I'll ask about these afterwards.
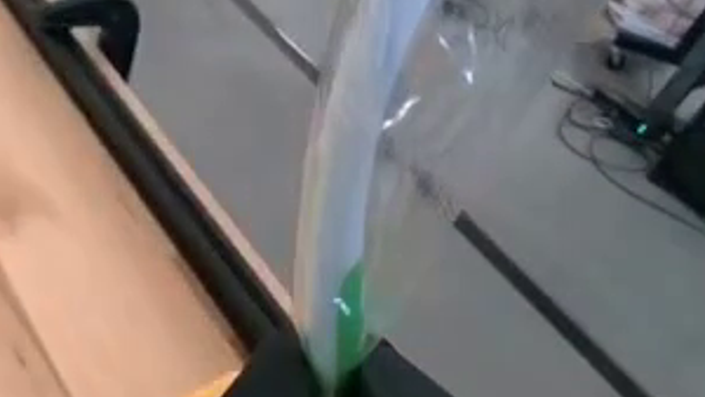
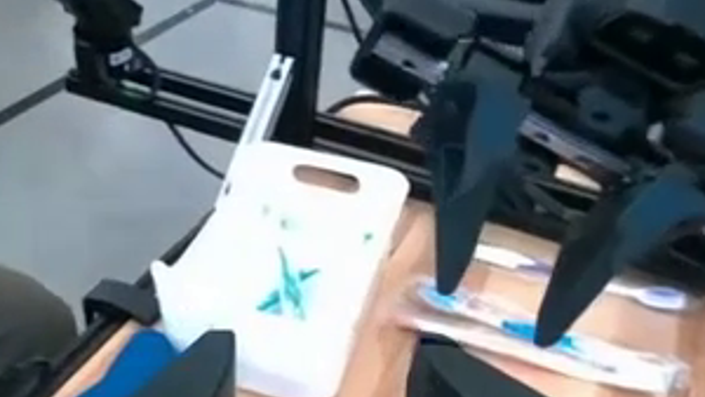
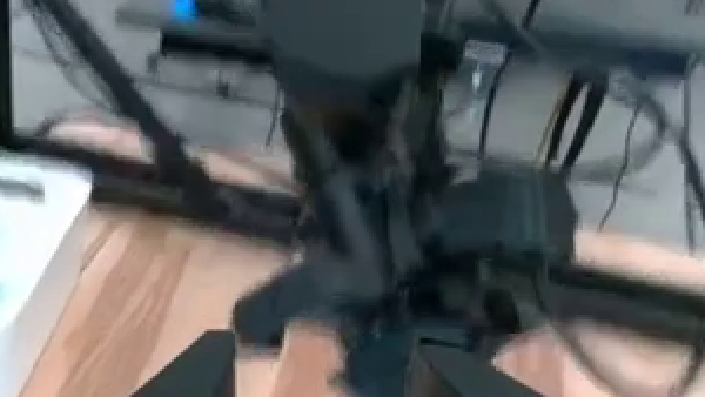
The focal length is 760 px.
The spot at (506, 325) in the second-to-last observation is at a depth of 59.2 centimetres.
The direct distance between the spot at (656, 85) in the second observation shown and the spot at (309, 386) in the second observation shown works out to 28.6 centimetres.
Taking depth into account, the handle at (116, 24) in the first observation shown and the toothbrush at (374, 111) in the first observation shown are 48.6 centimetres apart.
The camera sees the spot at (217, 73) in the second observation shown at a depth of 275.1 centimetres.
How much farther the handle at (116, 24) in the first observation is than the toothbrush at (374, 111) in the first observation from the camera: 44.1 centimetres.
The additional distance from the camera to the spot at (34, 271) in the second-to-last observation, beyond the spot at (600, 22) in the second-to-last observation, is 150.8 centimetres.
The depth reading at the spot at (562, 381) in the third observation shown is 60.6 centimetres.
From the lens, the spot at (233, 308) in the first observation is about 39.6 centimetres away.
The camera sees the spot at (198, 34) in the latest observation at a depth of 97.6 centimetres.
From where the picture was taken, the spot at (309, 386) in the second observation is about 49.2 centimetres away.
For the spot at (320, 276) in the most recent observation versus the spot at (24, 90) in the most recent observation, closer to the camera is the spot at (320, 276) in the most recent observation.
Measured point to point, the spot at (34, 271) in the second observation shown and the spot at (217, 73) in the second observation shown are 118.0 centimetres apart.
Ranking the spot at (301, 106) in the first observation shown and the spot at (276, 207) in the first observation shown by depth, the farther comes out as the spot at (301, 106) in the first observation shown.
